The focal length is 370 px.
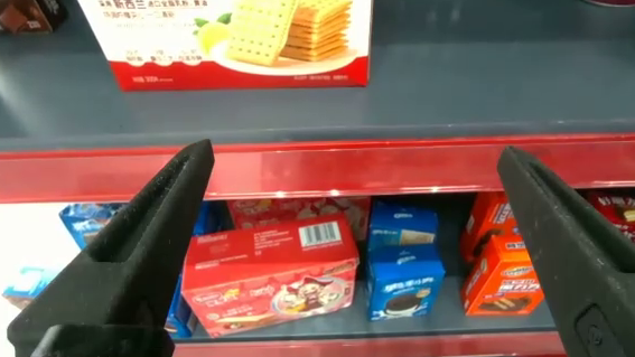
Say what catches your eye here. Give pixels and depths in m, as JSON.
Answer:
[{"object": "red cracker box", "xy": [231, 27], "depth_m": 0.260}]

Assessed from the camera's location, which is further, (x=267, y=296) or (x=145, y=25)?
(x=267, y=296)

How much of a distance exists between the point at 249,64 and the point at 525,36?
26.8cm

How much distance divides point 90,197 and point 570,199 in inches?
11.64

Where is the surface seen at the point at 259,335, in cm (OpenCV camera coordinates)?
(-8.7, 23.8, 56.1)

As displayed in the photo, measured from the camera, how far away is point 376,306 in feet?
1.757

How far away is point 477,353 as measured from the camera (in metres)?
0.555

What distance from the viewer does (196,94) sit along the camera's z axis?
11.68 inches

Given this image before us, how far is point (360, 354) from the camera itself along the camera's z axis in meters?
0.559

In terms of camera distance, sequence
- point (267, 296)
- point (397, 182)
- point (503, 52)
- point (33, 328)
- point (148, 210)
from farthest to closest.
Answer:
1. point (267, 296)
2. point (503, 52)
3. point (397, 182)
4. point (148, 210)
5. point (33, 328)

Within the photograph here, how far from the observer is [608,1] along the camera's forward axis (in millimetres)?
379

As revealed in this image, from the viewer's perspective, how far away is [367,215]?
1.855 feet

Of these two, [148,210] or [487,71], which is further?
[487,71]

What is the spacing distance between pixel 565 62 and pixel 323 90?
0.217 meters

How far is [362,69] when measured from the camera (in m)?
0.282

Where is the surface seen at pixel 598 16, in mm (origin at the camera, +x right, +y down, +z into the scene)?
(290, -167, 365)

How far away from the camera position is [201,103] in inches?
11.36

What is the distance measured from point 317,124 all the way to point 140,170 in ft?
0.430
